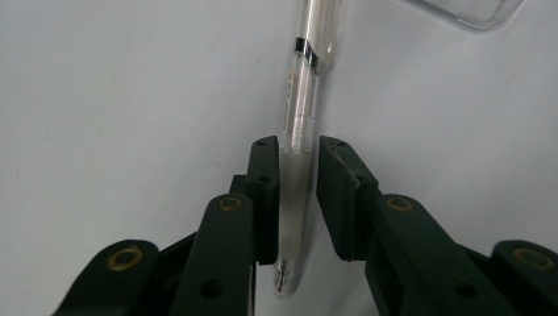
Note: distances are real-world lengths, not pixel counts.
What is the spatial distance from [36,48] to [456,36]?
0.207 meters

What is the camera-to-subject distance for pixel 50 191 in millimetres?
151

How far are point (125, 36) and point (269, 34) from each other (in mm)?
76

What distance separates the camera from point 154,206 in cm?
13.3

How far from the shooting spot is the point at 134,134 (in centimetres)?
13.7

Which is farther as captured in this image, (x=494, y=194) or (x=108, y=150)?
(x=108, y=150)

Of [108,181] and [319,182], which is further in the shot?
[108,181]

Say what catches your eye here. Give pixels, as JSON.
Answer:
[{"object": "clear pen", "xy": [302, 104]}, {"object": "organizer", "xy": [474, 11]}]

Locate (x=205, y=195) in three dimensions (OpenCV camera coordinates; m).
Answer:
(-0.032, 0.016, 0.126)

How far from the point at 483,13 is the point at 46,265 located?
8.96 inches

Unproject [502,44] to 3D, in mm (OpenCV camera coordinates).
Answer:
(77, -39, 97)

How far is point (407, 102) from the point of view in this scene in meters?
0.105

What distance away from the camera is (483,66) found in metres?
0.099

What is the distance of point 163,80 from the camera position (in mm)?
134

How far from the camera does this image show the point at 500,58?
9.7 centimetres

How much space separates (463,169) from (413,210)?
4.5 cm

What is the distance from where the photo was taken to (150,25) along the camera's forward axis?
0.451 ft

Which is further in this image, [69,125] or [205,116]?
[69,125]
